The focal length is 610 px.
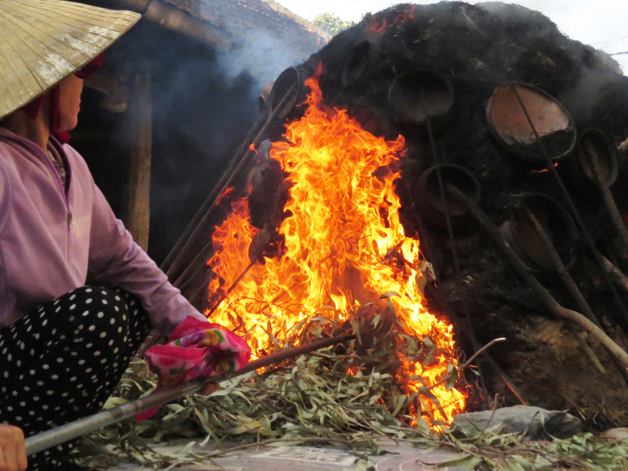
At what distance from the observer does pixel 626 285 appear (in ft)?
15.1

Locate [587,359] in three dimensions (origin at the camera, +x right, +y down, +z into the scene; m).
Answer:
(1.89, 0.86, 4.37)

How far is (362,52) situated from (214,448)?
3.58 metres

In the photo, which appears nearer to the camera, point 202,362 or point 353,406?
point 202,362

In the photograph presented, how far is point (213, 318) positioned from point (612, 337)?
10.1ft

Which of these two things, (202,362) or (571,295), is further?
(571,295)

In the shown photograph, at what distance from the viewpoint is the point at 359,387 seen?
380 centimetres

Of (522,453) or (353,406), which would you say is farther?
(353,406)

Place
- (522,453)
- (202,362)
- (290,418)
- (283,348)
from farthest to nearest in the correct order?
(283,348)
(290,418)
(522,453)
(202,362)

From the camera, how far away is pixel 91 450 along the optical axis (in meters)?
2.39

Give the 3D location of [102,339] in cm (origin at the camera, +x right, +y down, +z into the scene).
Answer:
(-64, 31, 183)

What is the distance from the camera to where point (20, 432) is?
1.32m

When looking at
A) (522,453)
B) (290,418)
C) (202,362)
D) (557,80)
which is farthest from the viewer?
(557,80)

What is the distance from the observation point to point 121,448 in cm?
250

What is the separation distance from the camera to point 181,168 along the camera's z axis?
795 centimetres

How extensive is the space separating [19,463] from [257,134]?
494 centimetres

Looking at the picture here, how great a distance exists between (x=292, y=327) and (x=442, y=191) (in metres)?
1.41

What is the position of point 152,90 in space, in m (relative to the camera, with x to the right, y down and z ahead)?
(-1.92, -1.72, 7.18)

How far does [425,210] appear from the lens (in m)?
4.52

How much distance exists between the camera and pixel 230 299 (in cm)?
519

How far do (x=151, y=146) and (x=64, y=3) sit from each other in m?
4.88

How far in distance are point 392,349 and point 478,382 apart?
701 millimetres

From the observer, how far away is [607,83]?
218 inches
